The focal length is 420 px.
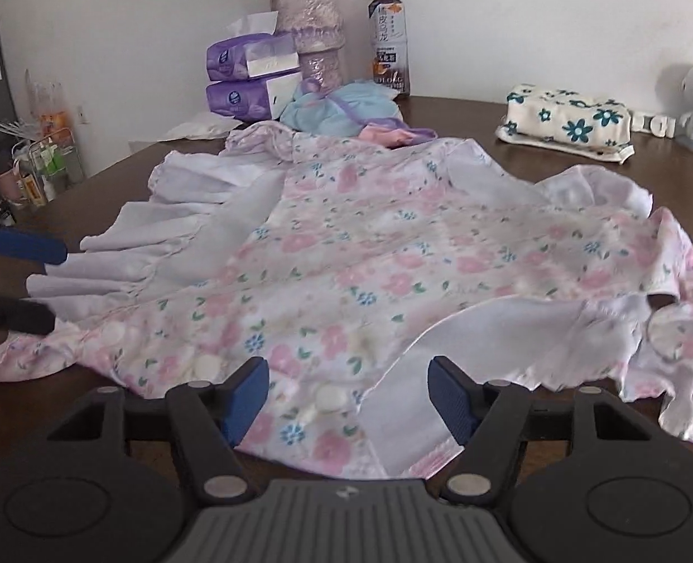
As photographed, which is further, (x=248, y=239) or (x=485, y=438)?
(x=248, y=239)

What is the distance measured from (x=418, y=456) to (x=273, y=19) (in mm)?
636

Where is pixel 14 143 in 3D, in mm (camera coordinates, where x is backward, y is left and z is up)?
(-1598, 1763, 707)

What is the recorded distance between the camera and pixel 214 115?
2.162 feet

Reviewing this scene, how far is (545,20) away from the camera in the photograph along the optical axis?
0.513 meters

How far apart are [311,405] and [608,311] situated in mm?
162

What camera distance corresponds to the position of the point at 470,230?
29.9 cm

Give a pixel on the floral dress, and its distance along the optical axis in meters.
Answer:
(383,272), 0.245 meters

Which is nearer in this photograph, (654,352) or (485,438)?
(485,438)

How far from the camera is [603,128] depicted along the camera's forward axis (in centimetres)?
38.4

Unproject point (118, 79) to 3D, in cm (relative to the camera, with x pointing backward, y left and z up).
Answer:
(-118.1, 80.7, 69.9)

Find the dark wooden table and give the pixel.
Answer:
(562,165)

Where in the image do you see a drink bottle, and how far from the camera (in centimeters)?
[390,40], 61.1 centimeters

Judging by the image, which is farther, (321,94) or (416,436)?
(321,94)

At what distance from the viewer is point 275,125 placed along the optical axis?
17.34 inches

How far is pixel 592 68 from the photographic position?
51.7cm

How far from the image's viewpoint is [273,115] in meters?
0.610

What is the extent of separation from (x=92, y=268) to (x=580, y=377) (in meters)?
0.346

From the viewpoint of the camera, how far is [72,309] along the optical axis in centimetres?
25.9

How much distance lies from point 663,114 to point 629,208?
0.439 m
